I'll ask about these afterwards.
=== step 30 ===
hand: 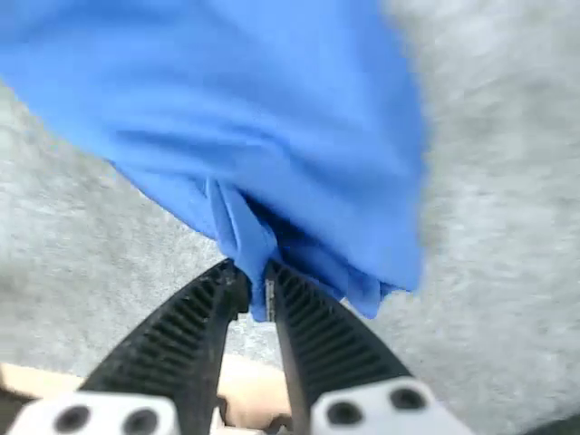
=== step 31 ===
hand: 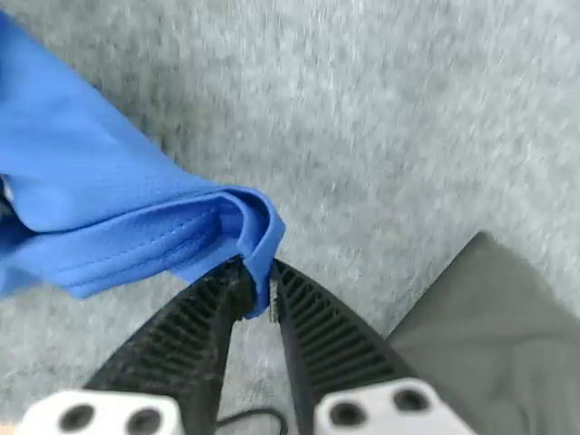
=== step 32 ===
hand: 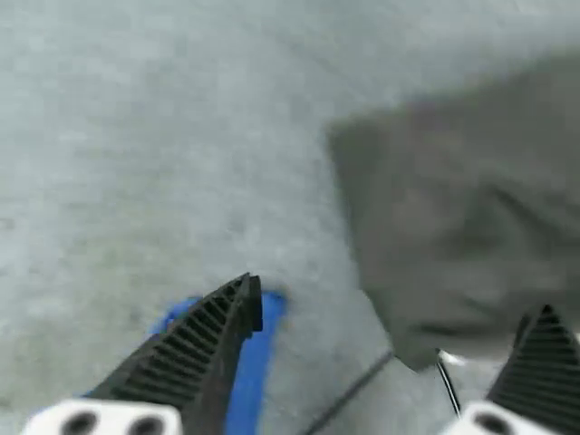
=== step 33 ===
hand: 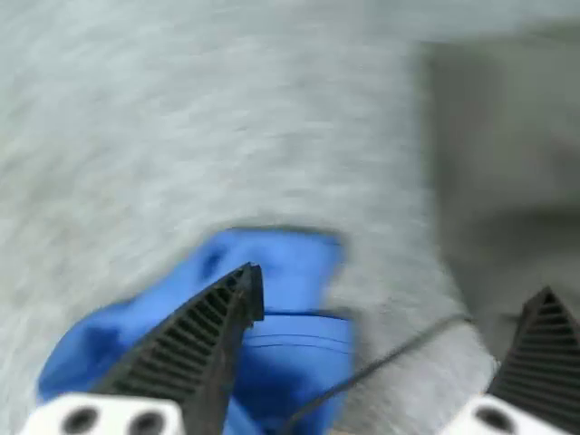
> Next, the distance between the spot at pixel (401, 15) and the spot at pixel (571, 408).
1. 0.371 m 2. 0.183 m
2
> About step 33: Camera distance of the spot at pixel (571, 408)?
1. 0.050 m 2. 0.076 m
2
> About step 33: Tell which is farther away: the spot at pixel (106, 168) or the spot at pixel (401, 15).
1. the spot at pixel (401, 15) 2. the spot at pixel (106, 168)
2
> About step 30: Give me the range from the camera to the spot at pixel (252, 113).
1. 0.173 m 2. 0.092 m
1
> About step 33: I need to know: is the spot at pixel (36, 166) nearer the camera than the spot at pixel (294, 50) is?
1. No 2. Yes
1
